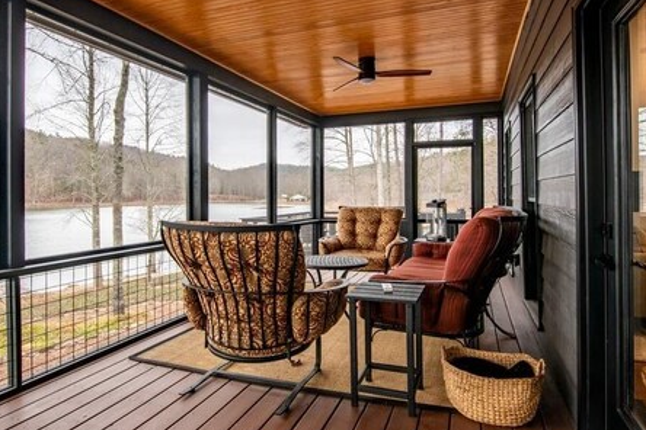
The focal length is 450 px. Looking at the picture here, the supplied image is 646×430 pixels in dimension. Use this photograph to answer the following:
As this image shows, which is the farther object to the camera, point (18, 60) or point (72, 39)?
point (72, 39)

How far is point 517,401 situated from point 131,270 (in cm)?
286

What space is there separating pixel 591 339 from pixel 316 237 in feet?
18.6

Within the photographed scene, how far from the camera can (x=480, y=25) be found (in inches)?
151

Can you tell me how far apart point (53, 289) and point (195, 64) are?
96.8 inches

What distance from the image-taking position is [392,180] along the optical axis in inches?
301

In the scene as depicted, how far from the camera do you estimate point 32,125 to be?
2826 mm

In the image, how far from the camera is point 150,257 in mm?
3886

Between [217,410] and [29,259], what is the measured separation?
1.50 metres

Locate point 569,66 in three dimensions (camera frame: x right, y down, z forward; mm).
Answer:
(1196, -735, 2261)

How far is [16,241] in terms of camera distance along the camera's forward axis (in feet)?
8.49

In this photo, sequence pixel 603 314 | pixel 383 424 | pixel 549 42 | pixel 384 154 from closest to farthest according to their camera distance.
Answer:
pixel 603 314, pixel 383 424, pixel 549 42, pixel 384 154

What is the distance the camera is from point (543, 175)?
10.5 feet

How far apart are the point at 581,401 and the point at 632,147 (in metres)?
1.11

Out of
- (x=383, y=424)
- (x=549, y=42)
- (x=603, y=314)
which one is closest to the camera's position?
(x=603, y=314)

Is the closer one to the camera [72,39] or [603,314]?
[603,314]

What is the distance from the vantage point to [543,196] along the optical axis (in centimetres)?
324

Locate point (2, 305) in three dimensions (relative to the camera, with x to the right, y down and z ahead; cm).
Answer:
(-190, 54, 257)

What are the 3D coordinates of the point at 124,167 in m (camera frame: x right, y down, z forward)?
(-1.70, -0.41, 3.72)

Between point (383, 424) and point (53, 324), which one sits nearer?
point (383, 424)

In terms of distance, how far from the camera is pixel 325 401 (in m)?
2.63

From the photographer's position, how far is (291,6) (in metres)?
3.31

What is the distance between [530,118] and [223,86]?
10.1 feet
